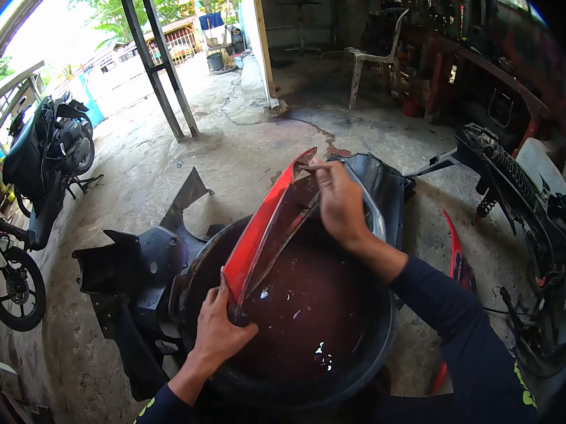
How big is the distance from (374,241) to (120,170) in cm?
172.0

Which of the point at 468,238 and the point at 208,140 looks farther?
the point at 208,140

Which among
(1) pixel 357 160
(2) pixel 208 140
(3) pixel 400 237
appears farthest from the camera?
(2) pixel 208 140

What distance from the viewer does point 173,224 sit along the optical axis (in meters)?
0.685

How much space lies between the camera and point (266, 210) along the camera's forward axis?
385mm

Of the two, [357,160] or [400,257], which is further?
[357,160]

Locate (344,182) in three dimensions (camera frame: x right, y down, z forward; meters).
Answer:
(0.088, -0.042, 0.300)

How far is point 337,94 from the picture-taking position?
1.529 m

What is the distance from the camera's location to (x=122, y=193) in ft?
3.673

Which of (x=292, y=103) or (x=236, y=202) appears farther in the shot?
(x=292, y=103)

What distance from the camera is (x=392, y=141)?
114.6 centimetres

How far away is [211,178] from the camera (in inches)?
41.03

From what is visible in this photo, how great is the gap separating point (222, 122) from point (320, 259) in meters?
1.336

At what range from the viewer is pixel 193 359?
0.255m

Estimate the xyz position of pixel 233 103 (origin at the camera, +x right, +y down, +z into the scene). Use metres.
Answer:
(-0.427, -0.956, 1.709)

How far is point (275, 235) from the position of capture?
1.546 ft

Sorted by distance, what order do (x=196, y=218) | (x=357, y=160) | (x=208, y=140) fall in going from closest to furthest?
1. (x=357, y=160)
2. (x=196, y=218)
3. (x=208, y=140)

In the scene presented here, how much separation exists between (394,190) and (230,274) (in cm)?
70.4

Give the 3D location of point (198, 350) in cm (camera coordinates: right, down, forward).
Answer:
(-12.5, 20.9, 26.3)

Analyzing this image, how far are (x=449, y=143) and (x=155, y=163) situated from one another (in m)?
1.974

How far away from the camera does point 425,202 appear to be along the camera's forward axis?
833 mm

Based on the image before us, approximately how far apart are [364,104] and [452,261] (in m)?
1.370

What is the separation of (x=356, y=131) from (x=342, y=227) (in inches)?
44.29
